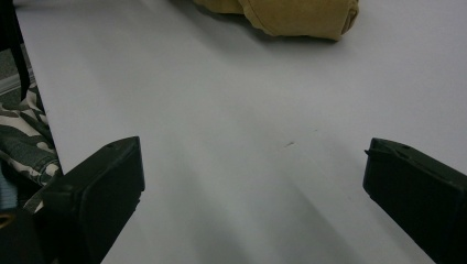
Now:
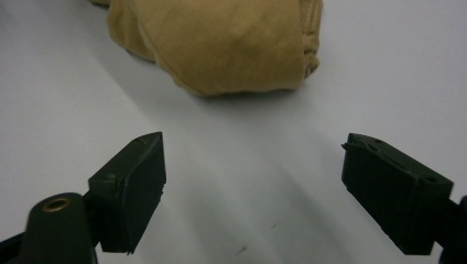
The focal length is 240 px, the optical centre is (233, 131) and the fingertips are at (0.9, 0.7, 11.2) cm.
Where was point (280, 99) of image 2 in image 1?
[321, 51]
